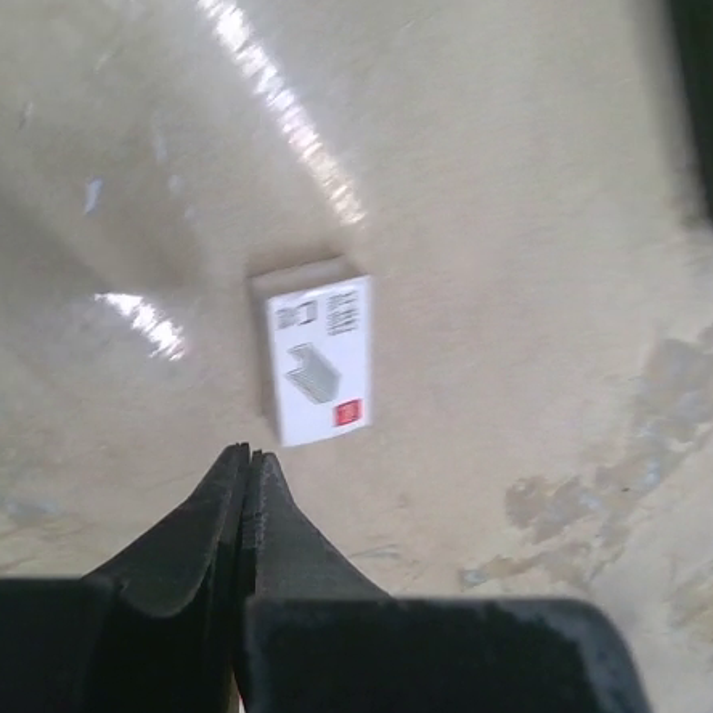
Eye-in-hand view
I need the width of the small white block. Give it in cm. Roughly is fine.
The small white block is roughly 3 cm across.
Give the true size of the small white block along its longest axis. Give it in cm. Roughly is fine.
Measured end to end, the small white block is approximately 5 cm.
Let me know the depth of the small white block. Give it in cm. Roughly is fine.
The picture puts the small white block at a depth of 18 cm.
